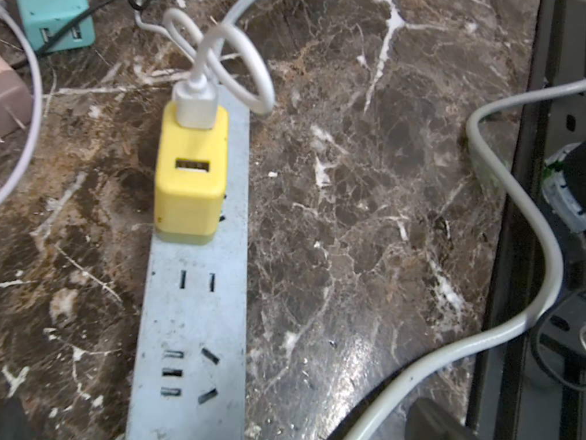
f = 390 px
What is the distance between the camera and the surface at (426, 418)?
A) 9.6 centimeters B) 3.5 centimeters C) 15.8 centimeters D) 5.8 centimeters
A
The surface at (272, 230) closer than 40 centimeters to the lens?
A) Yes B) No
A
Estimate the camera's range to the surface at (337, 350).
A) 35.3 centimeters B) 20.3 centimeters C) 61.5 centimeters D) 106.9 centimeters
B
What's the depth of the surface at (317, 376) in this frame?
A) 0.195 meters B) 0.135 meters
A
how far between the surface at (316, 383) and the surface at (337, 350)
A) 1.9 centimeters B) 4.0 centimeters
A
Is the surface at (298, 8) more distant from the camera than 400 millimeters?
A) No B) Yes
A
